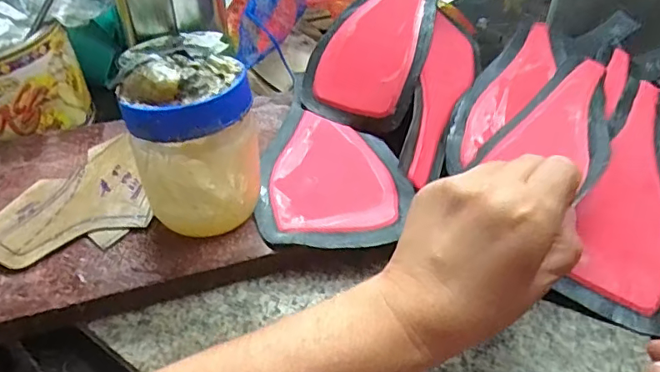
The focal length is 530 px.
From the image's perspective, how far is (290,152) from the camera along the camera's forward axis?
0.41 meters

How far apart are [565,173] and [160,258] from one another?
0.781 ft

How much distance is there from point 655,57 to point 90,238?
0.50 meters

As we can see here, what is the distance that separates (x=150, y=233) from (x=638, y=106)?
0.39 metres

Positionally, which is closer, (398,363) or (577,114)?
(398,363)

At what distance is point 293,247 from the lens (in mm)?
346

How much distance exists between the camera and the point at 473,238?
0.25 metres

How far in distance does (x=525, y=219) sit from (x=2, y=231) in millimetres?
316

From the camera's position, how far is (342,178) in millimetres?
382

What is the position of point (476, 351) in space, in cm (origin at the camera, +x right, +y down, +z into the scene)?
(8.6, 9.8, 31.2)

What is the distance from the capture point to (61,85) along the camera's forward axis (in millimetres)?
436

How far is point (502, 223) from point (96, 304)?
0.23m

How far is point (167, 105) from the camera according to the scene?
28.2 centimetres

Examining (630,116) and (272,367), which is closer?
(272,367)

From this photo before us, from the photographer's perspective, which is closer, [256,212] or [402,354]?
[402,354]

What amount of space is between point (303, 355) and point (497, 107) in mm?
275

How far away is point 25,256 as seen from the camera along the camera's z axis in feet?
1.06

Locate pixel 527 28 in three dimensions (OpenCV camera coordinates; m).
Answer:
(0.186, -0.148, 0.499)

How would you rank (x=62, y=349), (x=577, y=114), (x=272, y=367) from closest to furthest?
(x=272, y=367)
(x=62, y=349)
(x=577, y=114)

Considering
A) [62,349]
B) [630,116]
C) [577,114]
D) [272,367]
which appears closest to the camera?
[272,367]

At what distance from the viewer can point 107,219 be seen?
349 millimetres

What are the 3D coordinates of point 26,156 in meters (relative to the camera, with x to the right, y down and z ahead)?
(-0.228, -0.022, 0.397)

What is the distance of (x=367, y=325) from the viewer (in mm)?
247
